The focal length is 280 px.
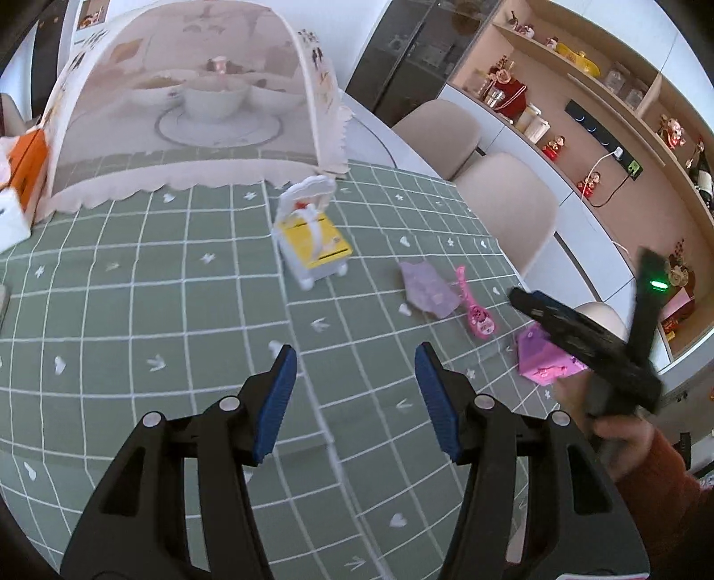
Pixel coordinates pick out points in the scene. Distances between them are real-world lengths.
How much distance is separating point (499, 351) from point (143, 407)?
388mm

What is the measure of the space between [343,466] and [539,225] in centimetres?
99.4

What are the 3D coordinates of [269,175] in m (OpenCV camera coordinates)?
(-0.110, -0.141, 0.323)

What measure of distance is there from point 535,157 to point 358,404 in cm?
117.5

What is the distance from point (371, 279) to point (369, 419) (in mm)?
148

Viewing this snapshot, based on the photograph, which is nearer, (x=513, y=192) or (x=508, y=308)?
(x=508, y=308)

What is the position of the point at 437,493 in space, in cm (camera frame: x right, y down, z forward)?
(7.4, 18.8, 18.4)

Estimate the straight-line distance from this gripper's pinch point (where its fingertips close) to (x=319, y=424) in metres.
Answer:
0.095

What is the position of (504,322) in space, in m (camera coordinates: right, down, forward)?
(0.221, 0.056, 0.359)

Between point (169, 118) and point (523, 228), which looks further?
point (523, 228)

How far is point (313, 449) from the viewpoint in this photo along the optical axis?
175mm

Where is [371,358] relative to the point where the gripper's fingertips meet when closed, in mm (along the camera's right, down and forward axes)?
(16, 33, 112)

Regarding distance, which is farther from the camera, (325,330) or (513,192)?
(513,192)

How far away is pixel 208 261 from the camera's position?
0.227 m

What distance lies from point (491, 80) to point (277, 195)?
1489mm

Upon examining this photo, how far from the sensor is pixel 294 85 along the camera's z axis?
0.426 m

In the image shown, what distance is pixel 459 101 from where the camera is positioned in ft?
3.496

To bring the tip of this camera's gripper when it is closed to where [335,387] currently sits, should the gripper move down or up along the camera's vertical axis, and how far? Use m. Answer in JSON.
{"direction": "down", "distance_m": 0.049}

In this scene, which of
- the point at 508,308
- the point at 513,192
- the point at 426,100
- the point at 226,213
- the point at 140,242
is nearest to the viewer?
the point at 140,242

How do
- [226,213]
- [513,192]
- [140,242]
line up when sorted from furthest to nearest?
[513,192], [226,213], [140,242]

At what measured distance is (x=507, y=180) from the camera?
82.2 cm

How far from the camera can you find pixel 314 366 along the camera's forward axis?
216 mm

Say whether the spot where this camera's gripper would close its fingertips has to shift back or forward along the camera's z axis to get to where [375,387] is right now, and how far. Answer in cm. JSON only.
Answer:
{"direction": "forward", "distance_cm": 9.7}

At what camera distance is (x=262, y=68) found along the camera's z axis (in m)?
0.450

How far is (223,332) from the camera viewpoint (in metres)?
0.199

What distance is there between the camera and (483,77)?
1020 mm

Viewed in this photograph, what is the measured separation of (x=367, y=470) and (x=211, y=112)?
52.8 cm
